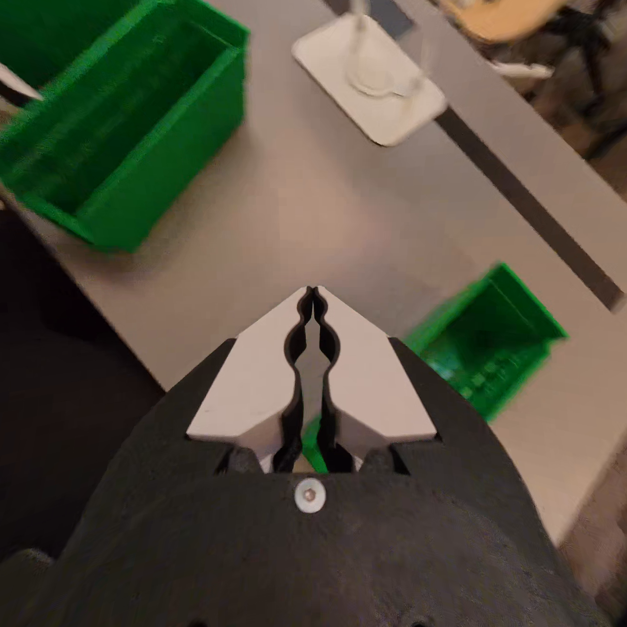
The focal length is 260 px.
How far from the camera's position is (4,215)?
327mm

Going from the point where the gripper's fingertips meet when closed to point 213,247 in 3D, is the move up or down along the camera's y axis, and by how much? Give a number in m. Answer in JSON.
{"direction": "up", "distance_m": 0.072}

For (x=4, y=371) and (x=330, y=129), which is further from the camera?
(x=330, y=129)

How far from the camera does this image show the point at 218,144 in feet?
1.198

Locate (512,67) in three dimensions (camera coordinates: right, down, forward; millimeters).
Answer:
(900, -1110, 1188)

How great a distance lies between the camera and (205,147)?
34.2cm

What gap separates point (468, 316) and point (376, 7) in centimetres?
57.2

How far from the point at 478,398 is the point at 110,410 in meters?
0.417

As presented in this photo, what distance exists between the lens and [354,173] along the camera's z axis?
1.315 feet

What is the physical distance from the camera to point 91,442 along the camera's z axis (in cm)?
30.0

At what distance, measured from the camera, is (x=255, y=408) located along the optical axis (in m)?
0.070

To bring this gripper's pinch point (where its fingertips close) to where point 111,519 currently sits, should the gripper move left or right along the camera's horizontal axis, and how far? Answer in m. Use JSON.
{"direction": "left", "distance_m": 0.038}

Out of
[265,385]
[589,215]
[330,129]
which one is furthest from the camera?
[589,215]

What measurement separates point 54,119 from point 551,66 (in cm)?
213.9

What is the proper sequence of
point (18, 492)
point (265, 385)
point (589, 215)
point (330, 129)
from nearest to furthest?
1. point (265, 385)
2. point (18, 492)
3. point (330, 129)
4. point (589, 215)

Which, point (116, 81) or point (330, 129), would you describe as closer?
point (116, 81)

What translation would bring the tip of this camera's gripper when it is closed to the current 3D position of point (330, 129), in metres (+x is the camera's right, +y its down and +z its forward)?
(0.026, -0.272, 0.257)

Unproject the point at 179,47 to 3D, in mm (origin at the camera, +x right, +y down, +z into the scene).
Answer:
(-166, -330, 326)

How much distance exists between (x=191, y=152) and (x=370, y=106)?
0.294 metres

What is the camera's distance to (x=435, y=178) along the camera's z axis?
420mm

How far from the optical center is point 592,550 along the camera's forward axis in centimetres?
101.4

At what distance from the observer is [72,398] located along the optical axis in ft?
0.989

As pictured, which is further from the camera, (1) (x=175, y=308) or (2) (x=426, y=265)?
(2) (x=426, y=265)

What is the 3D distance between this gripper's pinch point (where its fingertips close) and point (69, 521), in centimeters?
38.9

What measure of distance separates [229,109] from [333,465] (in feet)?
1.490

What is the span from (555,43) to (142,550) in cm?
255.7

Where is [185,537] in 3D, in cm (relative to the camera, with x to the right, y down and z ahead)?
(-2.1, 3.7, 4.4)
